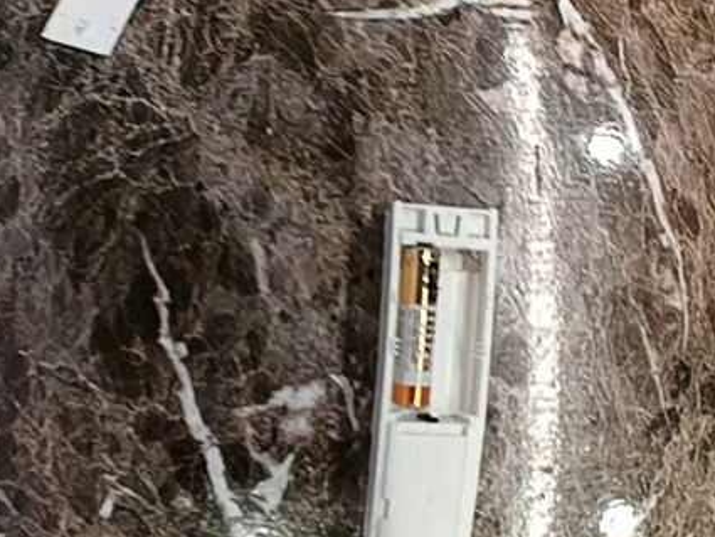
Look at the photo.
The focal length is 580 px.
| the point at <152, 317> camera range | 17 cm |
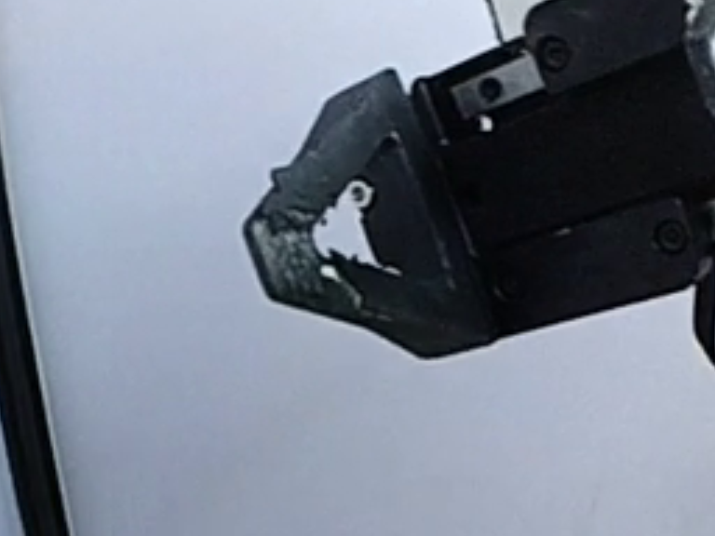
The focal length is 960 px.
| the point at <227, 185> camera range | 71 cm |
